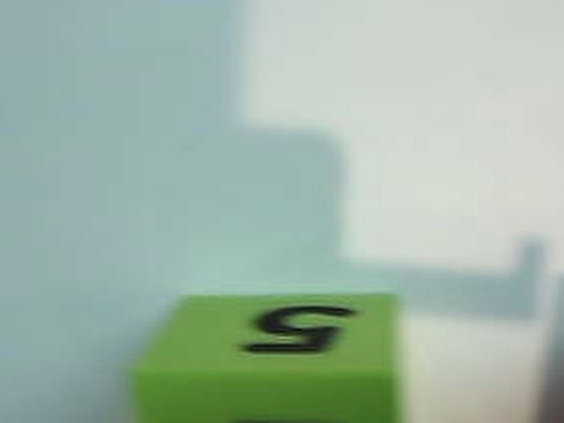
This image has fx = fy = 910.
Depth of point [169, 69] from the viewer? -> 203 mm.
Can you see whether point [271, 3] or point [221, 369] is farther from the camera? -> Point [271, 3].
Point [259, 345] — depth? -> 175 mm.
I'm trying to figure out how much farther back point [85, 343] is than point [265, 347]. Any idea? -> 45 mm.
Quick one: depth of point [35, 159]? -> 211 mm.
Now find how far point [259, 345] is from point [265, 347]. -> 2 mm.
